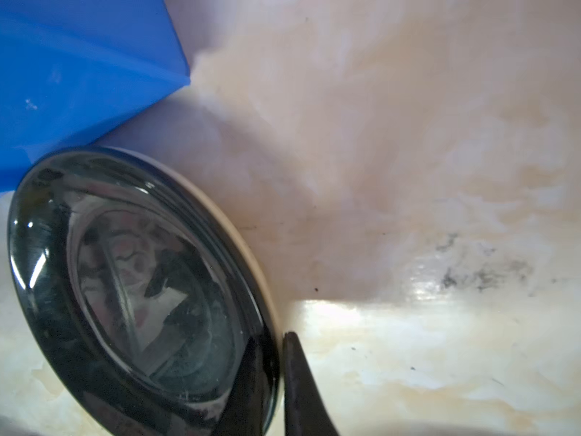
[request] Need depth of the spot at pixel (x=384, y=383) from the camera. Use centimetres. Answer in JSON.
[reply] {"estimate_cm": 11.6}
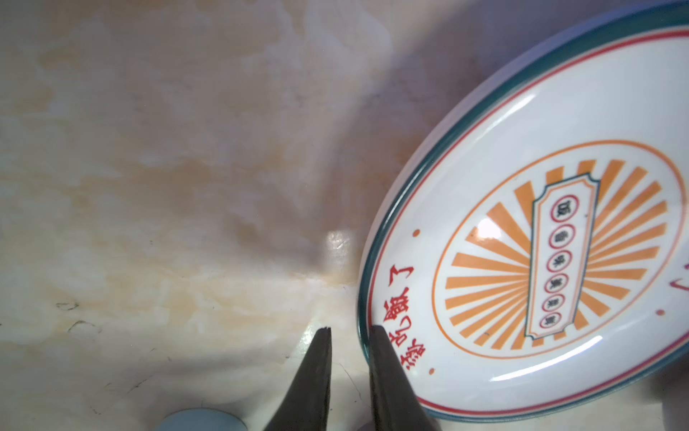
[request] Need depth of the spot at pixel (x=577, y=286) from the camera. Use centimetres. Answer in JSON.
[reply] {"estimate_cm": 11.8}
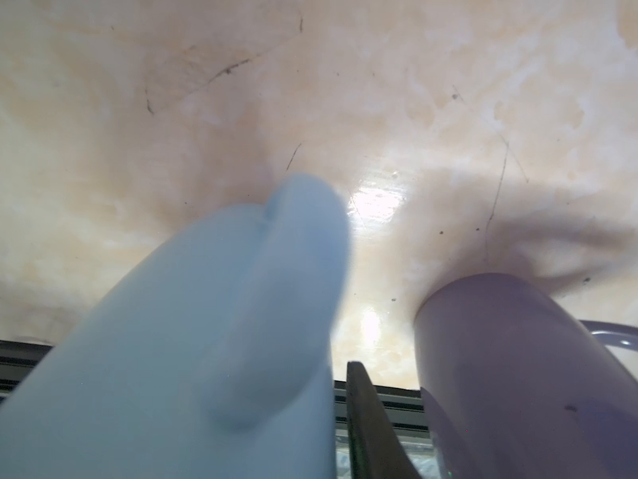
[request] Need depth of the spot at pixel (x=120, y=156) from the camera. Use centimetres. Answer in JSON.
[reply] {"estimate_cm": 11.7}
